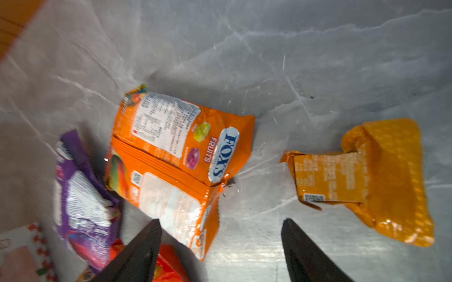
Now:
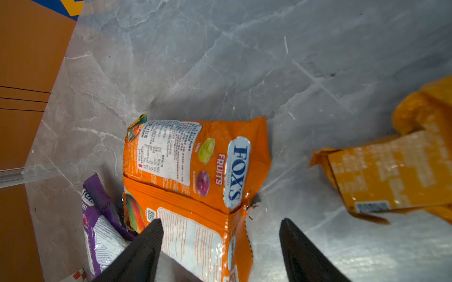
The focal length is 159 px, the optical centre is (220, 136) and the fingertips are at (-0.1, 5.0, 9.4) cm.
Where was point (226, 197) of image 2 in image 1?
[210, 172]
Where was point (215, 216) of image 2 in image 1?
[198, 187]
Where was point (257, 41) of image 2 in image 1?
[261, 51]
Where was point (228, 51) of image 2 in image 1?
[235, 51]
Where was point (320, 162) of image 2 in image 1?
[287, 161]
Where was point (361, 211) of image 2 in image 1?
[307, 199]
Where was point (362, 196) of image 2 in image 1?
[310, 190]
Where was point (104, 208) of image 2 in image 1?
[82, 164]
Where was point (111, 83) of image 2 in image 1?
[109, 42]
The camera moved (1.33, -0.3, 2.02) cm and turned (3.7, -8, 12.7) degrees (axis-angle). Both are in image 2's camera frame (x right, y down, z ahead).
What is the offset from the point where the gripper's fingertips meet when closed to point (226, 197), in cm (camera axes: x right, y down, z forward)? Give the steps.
In image 1: (210, 172)
Lens distortion: small
Corrected for the turn = (210, 172) rotated by (-3.7, 8, -12.7) degrees = (242, 182)
Disparity in x = 242 - 226 = 16 px
Pixels from centre = 242 - 220 = 22 px
Depth = (focal length * move right - pixels from centre * move ahead) / disparity = (159 * 1.33 - 22 * 2.02) / 16 = (211.47 - 44.44) / 16 = 167.03 / 16 = 10.4 cm
Right of the camera ≈ 0.4 cm
Down from the camera ≈ 3.7 cm
Offset = (right, down, depth) - fingertips = (0.4, 3.7, 10.4) - (-0.1, 5.0, 9.4) = (0.5, -1.3, 1.0) cm
Between the fingers? maybe
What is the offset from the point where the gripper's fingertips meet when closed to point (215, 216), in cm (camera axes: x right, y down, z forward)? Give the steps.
In image 1: (198, 187)
Lens distortion: small
Corrected for the turn = (198, 187) rotated by (-3.7, 8, -12.7) degrees = (233, 199)
Disparity in x = 233 - 215 = 18 px
Pixels from centre = 233 - 220 = 13 px
Depth = (focal length * move right - pixels from centre * move ahead) / disparity = (159 * 1.33 - 13 * 2.02) / 18 = (211.47 - 26.26) / 18 = 185.21 / 18 = 10.3 cm
Right of the camera ≈ -0.3 cm
Down from the camera ≈ 4.9 cm
Offset = (right, down, depth) - fingertips = (-0.3, 4.9, 10.3) - (-0.1, 5.0, 9.4) = (-0.2, -0.1, 0.9) cm
Between the fingers? maybe
